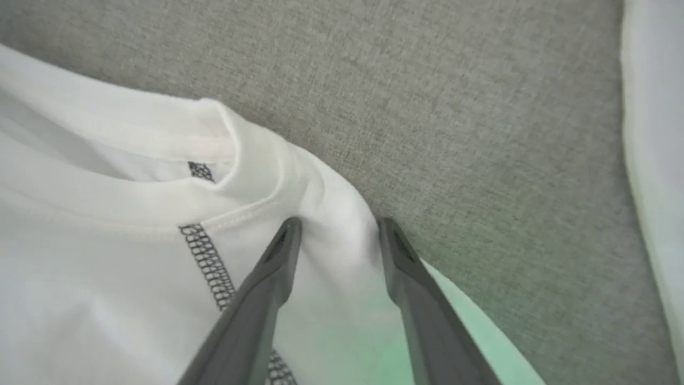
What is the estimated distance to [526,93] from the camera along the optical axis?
0.086m

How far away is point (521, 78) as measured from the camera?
8.5cm

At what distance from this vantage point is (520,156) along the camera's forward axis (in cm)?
8.8

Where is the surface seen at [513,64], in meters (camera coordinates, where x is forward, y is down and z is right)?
(0.085, -0.042, 0.057)

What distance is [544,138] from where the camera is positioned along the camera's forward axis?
0.086m

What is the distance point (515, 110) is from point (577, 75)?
2.3 centimetres

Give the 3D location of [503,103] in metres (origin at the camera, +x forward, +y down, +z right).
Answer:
(0.087, -0.030, 0.055)

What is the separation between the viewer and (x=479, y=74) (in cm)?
8.7

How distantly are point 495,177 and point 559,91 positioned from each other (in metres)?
0.035

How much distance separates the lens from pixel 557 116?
0.085 metres

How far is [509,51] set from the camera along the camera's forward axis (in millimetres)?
85

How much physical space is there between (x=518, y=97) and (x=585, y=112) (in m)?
0.022

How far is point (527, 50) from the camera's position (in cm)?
8.4

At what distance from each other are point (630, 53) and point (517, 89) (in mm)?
36

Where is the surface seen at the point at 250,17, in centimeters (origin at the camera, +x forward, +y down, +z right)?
(9.5, -6.4, -3.3)

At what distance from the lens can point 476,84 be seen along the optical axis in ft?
0.287
